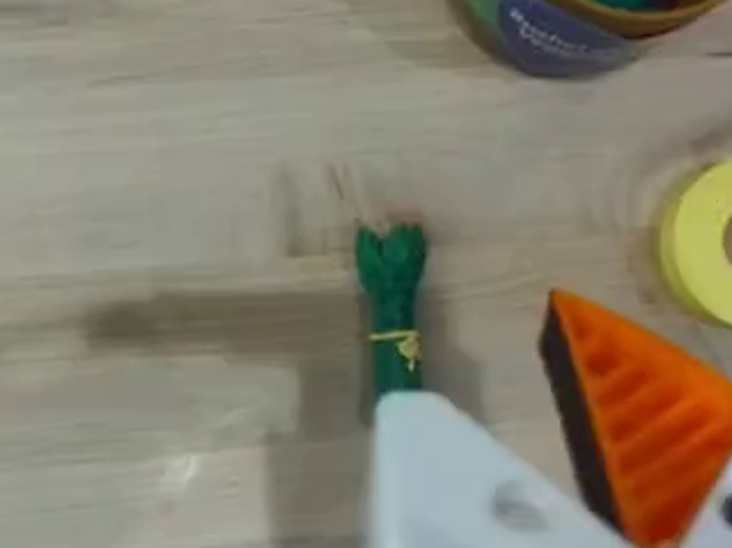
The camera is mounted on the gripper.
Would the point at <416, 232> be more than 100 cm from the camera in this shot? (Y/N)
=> N
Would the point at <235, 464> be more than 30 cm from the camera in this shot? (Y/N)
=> Y
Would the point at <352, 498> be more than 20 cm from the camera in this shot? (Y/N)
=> Y
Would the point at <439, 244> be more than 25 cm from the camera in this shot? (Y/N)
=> Y
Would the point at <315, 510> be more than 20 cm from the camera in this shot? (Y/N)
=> Y
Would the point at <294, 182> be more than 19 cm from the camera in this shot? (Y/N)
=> Y
